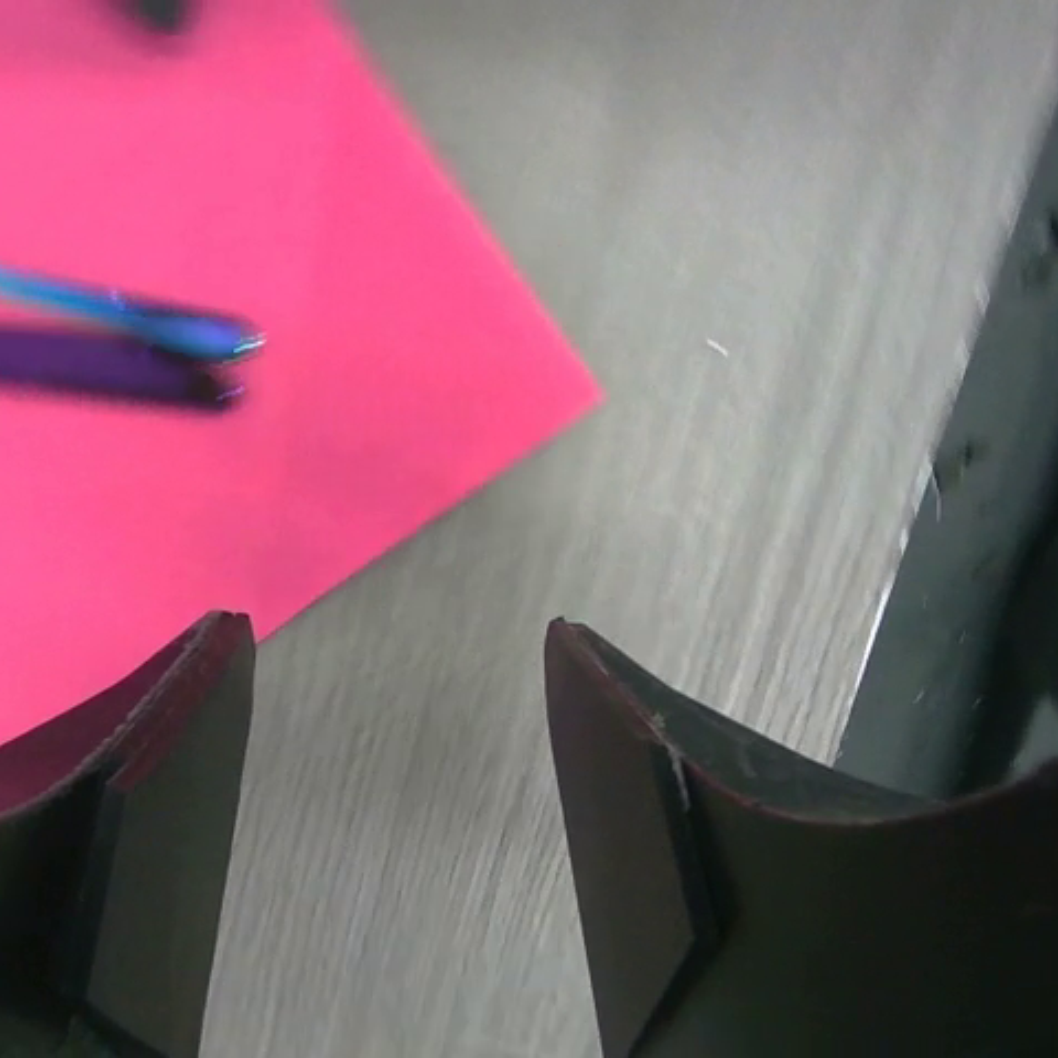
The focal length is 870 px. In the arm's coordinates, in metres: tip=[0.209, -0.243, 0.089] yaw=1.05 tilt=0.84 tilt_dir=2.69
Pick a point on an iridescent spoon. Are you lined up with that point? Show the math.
Iridescent spoon: at (184, 331)
Where the gripper would land if lowered straight down: (425, 594)
Error right in the picture ~ -0.061 m
Error up in the picture ~ 0.066 m
Picture right, in the arm's axes = (cos(yaw), sin(yaw)) = (cos(1.05), sin(1.05)) = (0.498, 0.867)
Picture up, in the arm's axes = (-sin(yaw), cos(yaw)) = (-0.867, 0.498)
Move = error right * picture right + error up * picture up = -0.061 * (0.498, 0.867) + 0.066 * (-0.867, 0.498) = (-0.088, -0.020) m
New position = tip + move = (0.209, -0.243) + (-0.088, -0.020) = (0.121, -0.263) m
Length of the move = sqrt((-0.088)**2 + (-0.020)**2) = 0.090 m
Lined up (within 0.02 m)? 0.090 >= 0.02, so no
